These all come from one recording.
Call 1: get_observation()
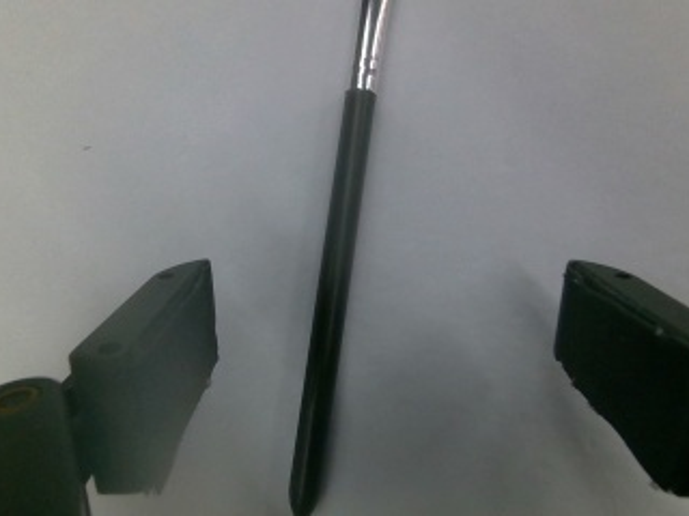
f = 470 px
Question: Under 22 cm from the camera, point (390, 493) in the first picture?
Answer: Yes

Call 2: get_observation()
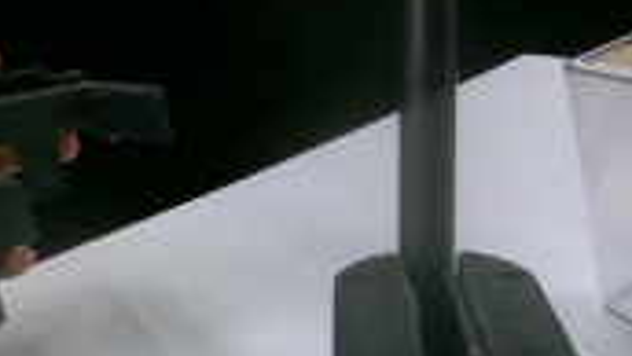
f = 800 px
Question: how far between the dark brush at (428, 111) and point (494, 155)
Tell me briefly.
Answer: ~40 cm

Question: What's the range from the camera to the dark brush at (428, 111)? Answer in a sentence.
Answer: It's roughly 9 cm from the lens.

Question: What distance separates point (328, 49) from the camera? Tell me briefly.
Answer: About 101 cm.

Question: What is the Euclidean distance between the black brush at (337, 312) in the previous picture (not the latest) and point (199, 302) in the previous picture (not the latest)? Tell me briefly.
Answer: Close to 4 cm.

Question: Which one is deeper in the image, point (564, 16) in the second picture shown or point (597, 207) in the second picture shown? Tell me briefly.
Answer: Point (564, 16) in the second picture shown.

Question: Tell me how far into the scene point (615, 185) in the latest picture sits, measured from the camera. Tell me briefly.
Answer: Somewhere near 27 cm.

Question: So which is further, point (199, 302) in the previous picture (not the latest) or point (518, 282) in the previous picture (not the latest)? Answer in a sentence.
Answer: Point (518, 282) in the previous picture (not the latest) is more distant.

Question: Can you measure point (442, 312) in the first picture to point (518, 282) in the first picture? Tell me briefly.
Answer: Somewhere around 2 cm.

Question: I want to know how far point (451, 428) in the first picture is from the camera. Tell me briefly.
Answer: Around 11 cm.

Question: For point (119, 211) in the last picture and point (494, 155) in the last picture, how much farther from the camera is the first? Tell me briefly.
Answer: About 53 cm.

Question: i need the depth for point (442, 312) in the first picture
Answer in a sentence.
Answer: I'd estimate 12 cm.

